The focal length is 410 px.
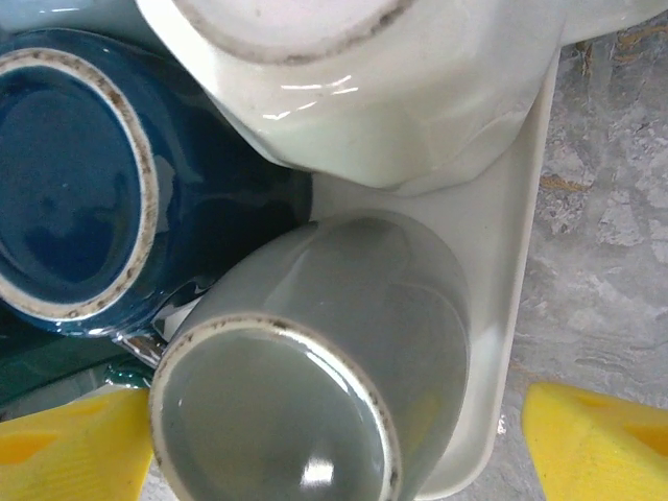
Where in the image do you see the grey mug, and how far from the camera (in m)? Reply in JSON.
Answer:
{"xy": [344, 324], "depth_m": 0.077}

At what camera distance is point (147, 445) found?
0.300 ft

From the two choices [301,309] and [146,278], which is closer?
[301,309]

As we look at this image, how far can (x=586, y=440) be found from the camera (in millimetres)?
72

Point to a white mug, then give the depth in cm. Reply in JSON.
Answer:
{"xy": [365, 84], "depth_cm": 5.4}

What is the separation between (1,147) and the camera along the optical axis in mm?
108

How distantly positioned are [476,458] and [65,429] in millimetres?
153

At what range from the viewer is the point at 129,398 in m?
0.085

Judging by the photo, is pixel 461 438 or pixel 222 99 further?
pixel 461 438

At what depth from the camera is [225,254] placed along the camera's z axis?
12.1cm

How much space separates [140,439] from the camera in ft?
0.286

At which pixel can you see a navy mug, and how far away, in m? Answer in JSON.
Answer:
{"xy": [67, 176], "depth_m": 0.105}

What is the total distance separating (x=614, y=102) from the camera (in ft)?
0.464

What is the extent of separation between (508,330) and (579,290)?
0.031 m

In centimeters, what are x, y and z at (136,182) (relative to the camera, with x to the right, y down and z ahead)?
(-4.8, -1.7, 9.8)

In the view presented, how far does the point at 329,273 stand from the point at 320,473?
0.128 feet

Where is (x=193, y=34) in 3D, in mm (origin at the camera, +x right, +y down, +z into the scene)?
(-20, -31, 58)

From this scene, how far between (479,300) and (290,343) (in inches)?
4.18

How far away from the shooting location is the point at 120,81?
95mm

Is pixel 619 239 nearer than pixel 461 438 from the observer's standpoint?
Yes
